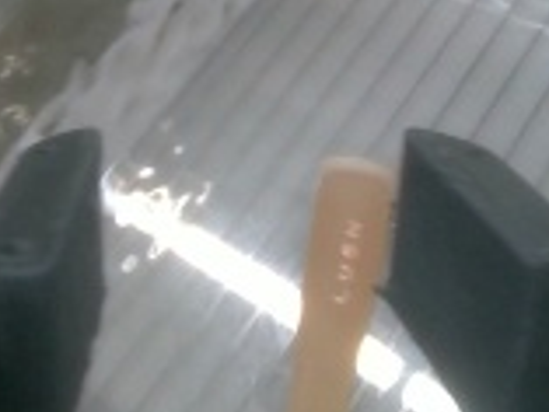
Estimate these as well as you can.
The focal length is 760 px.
[request] Guess how far the pale peach plastic utensil handle at (337, 329) is from the lens.
[reply] 0.182 metres
[request] What distance separates point (271, 350) from the pale peach plastic utensil handle at (337, 329)?
[reply] 0.020 metres
[request] What's the camera depth reading for point (71, 57)?
[reply] 0.175 metres
[request] how far between point (71, 57) and point (403, 57)
[reply] 0.099 metres
